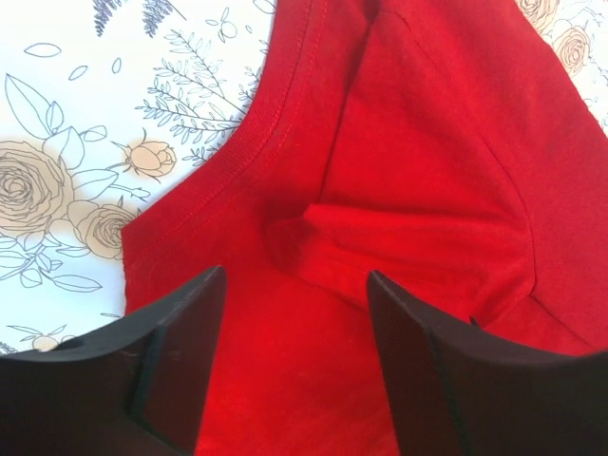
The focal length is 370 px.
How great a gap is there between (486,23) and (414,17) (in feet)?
0.128

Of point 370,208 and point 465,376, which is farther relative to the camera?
point 370,208

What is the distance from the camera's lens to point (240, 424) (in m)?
0.219

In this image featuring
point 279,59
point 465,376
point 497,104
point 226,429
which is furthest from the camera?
point 226,429

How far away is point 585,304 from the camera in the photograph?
27.0cm

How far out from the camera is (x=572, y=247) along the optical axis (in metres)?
0.249

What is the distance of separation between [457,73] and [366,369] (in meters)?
0.178

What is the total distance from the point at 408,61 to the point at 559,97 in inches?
3.82

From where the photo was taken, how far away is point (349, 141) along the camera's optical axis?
7.29 inches

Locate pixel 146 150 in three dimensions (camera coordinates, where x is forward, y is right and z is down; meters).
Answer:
(0.165, -0.066, -0.036)

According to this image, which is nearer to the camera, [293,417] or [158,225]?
[158,225]

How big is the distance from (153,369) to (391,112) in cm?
15.8

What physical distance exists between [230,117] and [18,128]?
0.086 m

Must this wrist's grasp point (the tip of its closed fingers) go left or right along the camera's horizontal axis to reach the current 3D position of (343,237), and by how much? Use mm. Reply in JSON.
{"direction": "right", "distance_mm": 26}

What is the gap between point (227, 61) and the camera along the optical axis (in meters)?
0.162

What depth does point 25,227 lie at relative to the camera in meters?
0.161

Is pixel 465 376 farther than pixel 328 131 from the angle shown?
No

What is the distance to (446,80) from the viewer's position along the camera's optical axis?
0.601 ft

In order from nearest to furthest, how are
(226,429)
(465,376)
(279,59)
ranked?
(465,376), (279,59), (226,429)

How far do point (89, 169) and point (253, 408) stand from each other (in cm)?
15.7

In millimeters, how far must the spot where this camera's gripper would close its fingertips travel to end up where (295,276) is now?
51

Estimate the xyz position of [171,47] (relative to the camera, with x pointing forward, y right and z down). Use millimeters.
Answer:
(155, -52, -77)

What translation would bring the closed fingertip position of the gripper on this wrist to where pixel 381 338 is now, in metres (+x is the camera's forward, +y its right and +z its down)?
(-0.029, 0.029, 0.017)

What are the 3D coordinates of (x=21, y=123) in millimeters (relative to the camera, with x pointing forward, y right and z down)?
(149, -112, -44)

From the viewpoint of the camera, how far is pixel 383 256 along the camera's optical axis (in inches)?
8.17

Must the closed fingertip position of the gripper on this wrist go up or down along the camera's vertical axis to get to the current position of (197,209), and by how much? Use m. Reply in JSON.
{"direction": "up", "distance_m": 0.028}

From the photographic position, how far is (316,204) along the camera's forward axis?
0.615ft
